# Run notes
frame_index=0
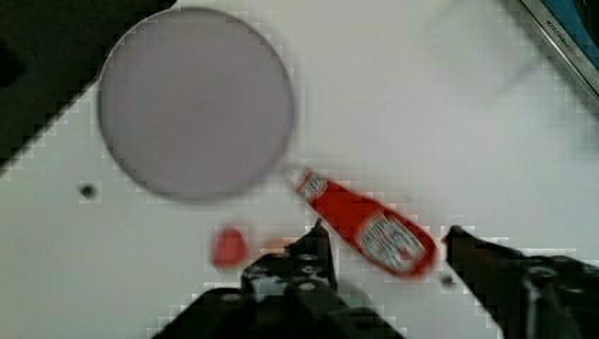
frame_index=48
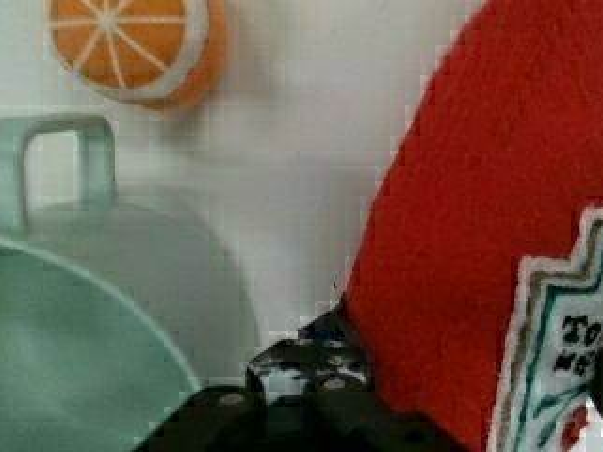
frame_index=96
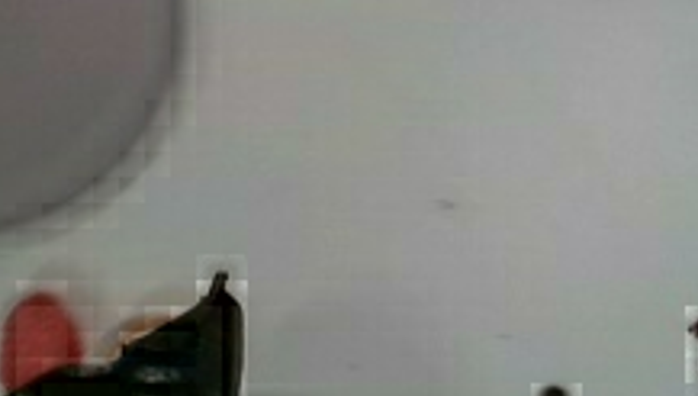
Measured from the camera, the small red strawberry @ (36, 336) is 52.3 centimetres away.
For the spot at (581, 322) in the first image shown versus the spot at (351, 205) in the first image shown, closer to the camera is the spot at (581, 322) in the first image shown.
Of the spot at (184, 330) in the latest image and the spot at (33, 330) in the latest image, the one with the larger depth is the spot at (33, 330) in the latest image.
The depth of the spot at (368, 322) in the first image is 8.6 centimetres.
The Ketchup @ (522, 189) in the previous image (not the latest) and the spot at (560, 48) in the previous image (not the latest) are 3.2 centimetres apart.
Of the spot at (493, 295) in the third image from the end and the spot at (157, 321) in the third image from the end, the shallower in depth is the spot at (493, 295) in the third image from the end.
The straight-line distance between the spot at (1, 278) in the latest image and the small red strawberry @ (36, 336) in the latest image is 3.6 centimetres.
